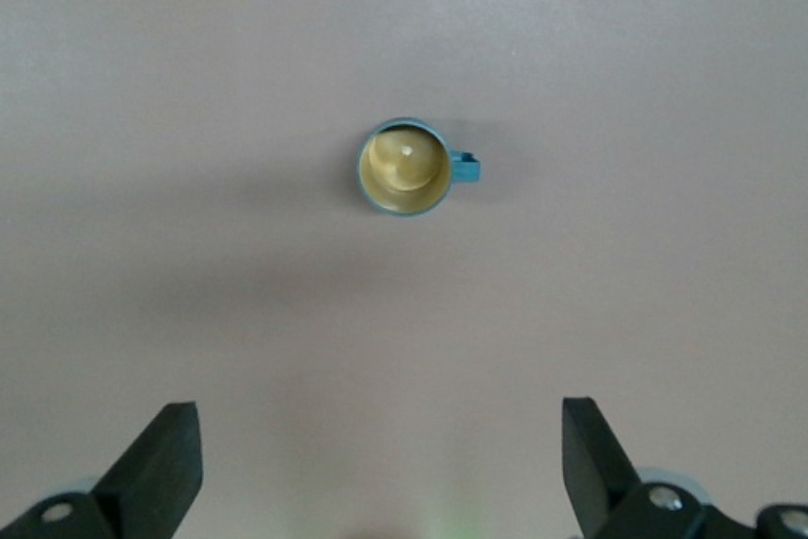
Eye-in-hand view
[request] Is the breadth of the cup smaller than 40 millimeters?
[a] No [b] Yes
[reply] a
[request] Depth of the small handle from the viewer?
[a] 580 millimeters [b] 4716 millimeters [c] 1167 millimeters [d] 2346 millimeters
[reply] a
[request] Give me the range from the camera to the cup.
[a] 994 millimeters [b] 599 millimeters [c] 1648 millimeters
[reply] b
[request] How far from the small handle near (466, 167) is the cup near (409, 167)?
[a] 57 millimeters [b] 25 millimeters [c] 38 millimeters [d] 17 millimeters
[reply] a
